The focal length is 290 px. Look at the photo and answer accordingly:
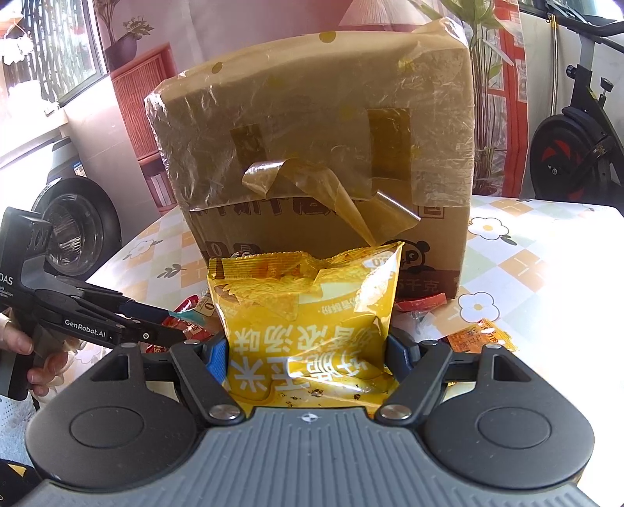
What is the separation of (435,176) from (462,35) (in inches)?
3.99

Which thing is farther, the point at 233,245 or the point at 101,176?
the point at 101,176

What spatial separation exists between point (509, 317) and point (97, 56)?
1.597 m

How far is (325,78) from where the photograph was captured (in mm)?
162

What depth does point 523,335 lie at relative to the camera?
0.612 ft

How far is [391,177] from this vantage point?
0.629ft

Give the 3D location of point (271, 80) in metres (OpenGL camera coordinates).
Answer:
(-0.026, 0.122, -0.173)

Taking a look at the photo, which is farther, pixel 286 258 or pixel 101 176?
pixel 101 176

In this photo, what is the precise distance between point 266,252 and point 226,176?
85mm

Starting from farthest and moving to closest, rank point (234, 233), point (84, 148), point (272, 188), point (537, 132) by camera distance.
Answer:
point (84, 148) → point (537, 132) → point (234, 233) → point (272, 188)

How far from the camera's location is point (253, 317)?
115mm

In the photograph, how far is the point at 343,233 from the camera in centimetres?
23.7

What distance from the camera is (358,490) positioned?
0.117 ft

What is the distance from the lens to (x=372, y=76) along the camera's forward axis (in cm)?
15.2

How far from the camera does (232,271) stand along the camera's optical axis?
0.153 m

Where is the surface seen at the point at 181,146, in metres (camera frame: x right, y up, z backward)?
(-0.121, 0.104, -0.242)

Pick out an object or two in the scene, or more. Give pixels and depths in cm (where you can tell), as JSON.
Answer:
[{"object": "orange packet", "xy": [476, 335], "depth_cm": 19.9}, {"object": "exercise bike", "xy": [573, 148]}, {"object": "big yellow snack bag", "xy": [308, 312], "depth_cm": 11.5}, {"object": "cardboard box", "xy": [312, 156], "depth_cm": 20.4}]

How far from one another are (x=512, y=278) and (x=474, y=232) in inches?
3.54
